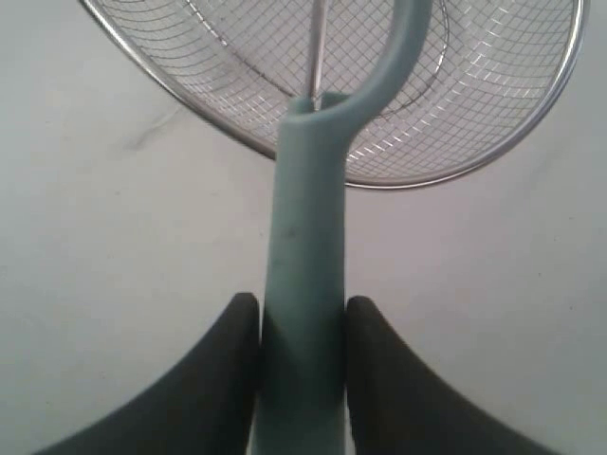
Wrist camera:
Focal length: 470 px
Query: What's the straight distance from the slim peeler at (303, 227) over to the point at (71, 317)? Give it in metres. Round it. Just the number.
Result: 0.21
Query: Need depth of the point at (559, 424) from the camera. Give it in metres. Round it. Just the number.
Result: 0.27
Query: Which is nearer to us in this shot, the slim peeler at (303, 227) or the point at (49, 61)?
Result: slim peeler at (303, 227)
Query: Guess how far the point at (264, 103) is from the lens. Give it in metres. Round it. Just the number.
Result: 0.28
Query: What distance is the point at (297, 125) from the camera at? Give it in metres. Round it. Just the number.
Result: 0.12
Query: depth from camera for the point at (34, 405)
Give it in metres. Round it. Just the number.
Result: 0.26
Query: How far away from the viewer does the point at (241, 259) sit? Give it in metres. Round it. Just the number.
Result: 0.27
